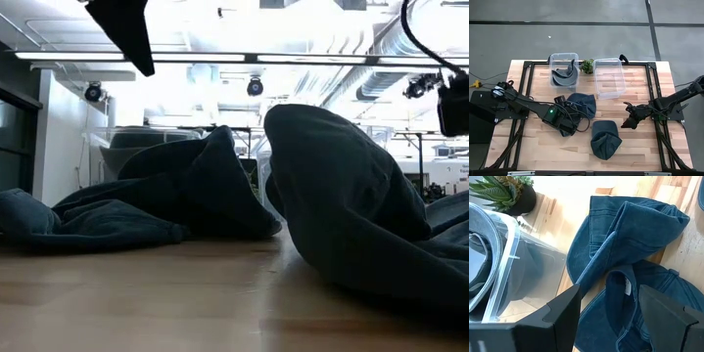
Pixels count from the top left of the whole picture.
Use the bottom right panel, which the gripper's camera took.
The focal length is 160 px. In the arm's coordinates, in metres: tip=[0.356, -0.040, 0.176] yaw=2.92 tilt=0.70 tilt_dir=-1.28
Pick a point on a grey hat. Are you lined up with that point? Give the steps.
Grey hat: pixel (483, 272)
Spot straight below the gripper: (644, 300)
Offset right in the image ≈ -0.241 m
Offset up in the image ≈ 0.042 m
Image right, in the arm's axes = (cos(yaw), sin(yaw)) = (cos(2.92), sin(2.92)) = (-0.976, 0.220)
Image up, in the arm's axes = (-sin(yaw), cos(yaw)) = (-0.220, -0.976)
Move = offset right × image right + offset up × image up = -0.241 × (-0.976, 0.220) + 0.042 × (-0.220, -0.976) = (0.226, -0.094) m
New position = tip + move = (0.356, -0.040) + (0.226, -0.094) = (0.582, -0.134) m
Distance to move = √(0.226² + (-0.094)²) = 0.245 m
Lined up (within 0.02 m)? 0.245 ≥ 0.02, so no
